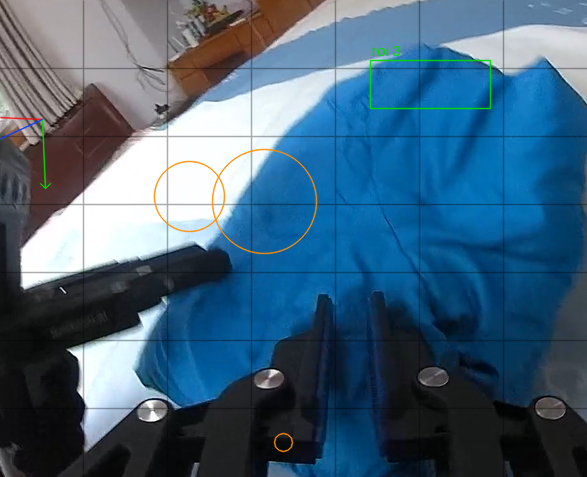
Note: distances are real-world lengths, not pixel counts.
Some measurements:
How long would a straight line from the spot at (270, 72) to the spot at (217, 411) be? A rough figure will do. That's roughly 78 centimetres.
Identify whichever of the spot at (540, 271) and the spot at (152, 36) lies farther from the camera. The spot at (152, 36), I'd say.
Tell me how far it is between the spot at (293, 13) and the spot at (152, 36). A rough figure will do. 148 centimetres or so.
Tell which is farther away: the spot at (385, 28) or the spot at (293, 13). I think the spot at (293, 13).
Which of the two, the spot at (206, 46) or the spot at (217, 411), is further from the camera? The more distant is the spot at (206, 46).
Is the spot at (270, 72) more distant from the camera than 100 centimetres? no
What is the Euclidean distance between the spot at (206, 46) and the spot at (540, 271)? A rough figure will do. Looks like 308 centimetres.
